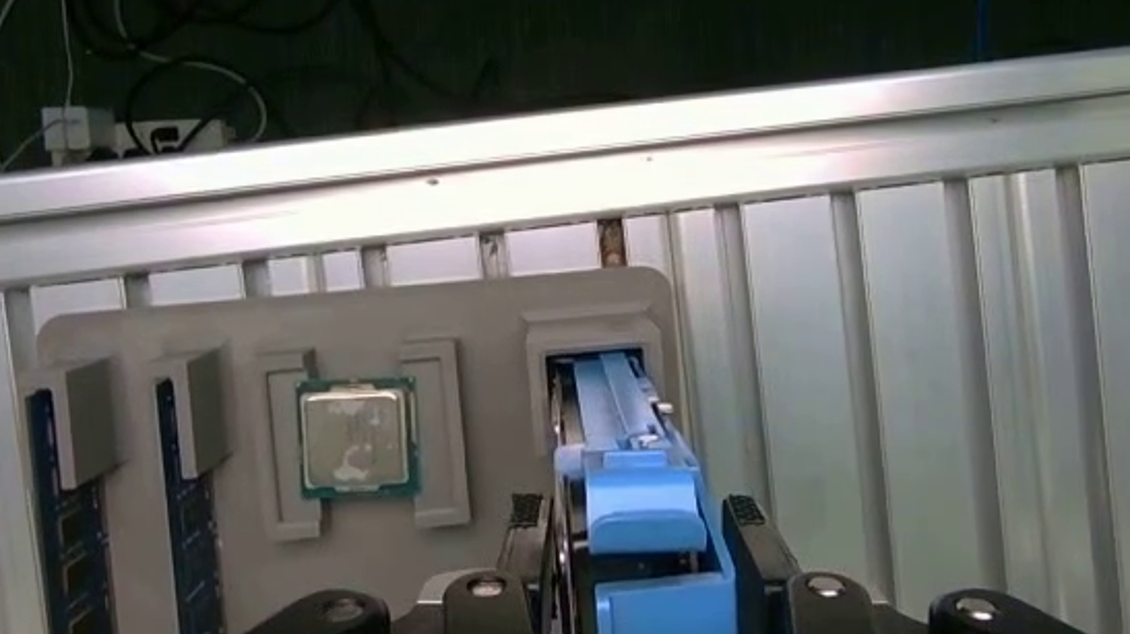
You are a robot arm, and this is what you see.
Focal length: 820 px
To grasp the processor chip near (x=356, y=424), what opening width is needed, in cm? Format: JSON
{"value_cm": 3.5}

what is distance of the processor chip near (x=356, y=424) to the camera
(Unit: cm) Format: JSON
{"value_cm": 25.4}

